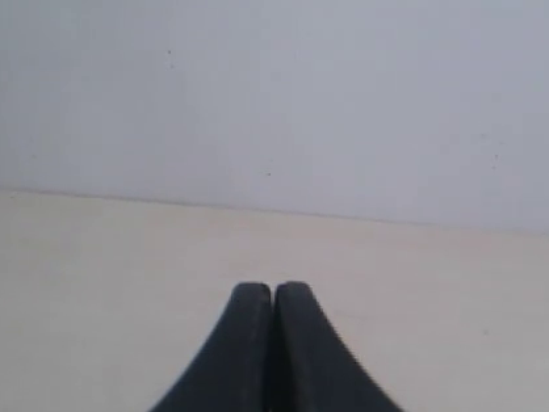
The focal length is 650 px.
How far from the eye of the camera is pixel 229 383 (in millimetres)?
84

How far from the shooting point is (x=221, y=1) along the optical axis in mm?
570

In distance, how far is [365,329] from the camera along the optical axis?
1.778 ft

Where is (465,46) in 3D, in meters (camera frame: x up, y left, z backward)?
(0.138, -0.166, -0.554)

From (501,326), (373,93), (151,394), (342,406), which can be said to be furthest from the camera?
(373,93)

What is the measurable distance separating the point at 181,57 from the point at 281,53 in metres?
0.098

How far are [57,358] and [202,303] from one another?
0.124 meters

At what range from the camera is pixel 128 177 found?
27.69 inches

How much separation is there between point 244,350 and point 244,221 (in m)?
0.589

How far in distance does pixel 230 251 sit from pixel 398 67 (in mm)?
237

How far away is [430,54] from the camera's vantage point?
0.564 meters

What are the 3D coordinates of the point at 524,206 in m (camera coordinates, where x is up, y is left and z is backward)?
(0.000, -0.243, -0.636)

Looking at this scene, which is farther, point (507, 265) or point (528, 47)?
point (507, 265)

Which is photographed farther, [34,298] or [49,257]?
[49,257]

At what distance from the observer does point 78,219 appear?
686mm

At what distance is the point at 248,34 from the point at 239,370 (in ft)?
1.731

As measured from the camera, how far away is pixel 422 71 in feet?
1.886

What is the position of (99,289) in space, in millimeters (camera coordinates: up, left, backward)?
(-74, 157, -589)

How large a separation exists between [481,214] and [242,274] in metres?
0.246

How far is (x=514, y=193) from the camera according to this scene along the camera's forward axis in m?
0.629

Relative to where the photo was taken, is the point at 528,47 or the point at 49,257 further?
the point at 49,257

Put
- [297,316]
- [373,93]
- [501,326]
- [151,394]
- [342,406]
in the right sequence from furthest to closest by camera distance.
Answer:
[373,93], [501,326], [151,394], [297,316], [342,406]

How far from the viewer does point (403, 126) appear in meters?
0.609
